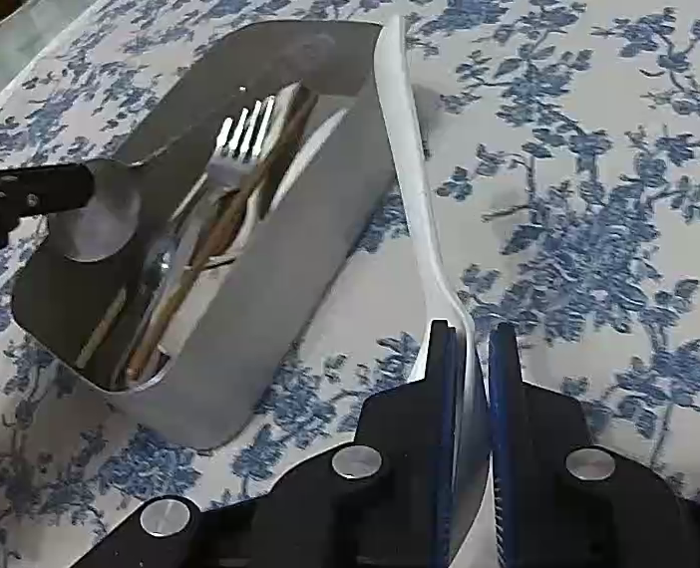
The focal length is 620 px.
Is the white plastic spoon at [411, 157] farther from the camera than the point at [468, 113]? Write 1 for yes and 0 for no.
0
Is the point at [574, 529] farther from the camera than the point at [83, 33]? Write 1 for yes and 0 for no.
0
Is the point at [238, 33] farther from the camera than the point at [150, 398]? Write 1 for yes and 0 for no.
1
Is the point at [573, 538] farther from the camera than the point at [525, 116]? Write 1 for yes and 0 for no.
0
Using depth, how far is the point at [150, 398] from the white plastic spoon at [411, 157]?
12.4 cm
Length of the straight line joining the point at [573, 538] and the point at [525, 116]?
25.5 cm
